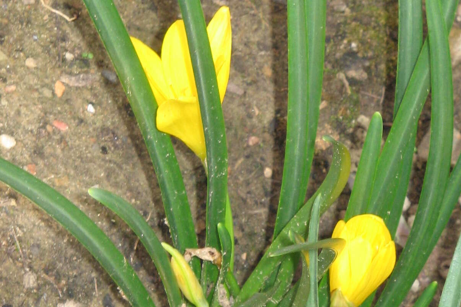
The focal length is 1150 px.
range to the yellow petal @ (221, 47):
35.8 centimetres
